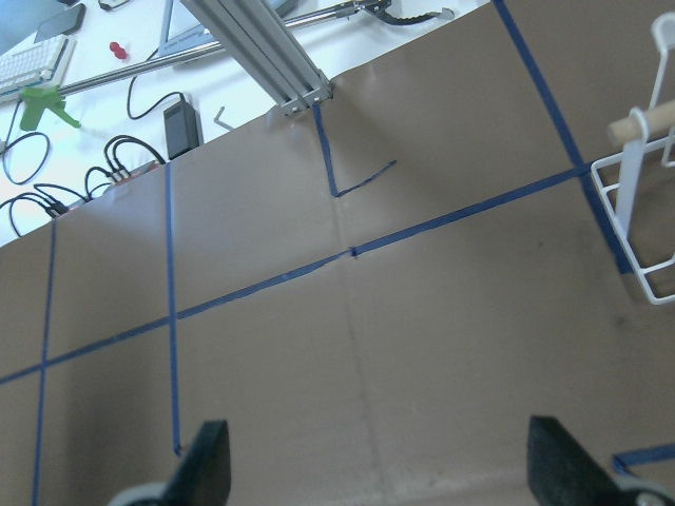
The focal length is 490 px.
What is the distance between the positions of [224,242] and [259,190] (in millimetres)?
80

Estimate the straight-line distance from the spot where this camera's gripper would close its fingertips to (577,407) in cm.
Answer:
29.9

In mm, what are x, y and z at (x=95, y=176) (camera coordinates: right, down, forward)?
(-425, -133, 853)

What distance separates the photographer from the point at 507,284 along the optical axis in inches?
17.55

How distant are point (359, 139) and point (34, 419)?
576mm

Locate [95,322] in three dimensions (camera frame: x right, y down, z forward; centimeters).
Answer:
(-33.5, 9.5, 67.3)

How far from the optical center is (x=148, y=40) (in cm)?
96.0

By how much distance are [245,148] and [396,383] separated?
1.208 ft

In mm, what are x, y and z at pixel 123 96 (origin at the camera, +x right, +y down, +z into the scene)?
(-416, -302, 945)

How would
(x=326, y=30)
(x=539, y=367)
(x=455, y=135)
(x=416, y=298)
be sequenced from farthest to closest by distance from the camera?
(x=326, y=30) > (x=455, y=135) > (x=416, y=298) > (x=539, y=367)

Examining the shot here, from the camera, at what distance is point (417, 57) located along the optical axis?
0.572 m

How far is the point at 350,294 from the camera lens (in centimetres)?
51.2

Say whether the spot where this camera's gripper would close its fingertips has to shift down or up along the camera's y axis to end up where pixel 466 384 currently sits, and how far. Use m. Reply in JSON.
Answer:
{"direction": "down", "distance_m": 0.058}

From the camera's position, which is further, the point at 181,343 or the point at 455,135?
the point at 181,343

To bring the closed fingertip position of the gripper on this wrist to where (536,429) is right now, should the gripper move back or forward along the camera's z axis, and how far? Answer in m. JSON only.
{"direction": "back", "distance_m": 0.022}

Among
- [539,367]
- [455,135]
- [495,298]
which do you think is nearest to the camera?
[539,367]

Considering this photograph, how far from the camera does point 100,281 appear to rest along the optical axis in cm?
69.5

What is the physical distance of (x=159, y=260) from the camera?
654 mm

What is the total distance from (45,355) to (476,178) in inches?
24.94

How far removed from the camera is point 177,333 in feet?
1.968

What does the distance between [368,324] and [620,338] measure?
22.1cm

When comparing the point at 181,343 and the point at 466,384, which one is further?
the point at 181,343

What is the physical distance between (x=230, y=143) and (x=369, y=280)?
0.296 m

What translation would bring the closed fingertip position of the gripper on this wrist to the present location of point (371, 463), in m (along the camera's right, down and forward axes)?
(0.018, 0.135, 0.288)

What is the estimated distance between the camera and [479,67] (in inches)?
20.93

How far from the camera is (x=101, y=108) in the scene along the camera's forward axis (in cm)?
96.8

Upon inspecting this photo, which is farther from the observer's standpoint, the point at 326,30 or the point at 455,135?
the point at 326,30
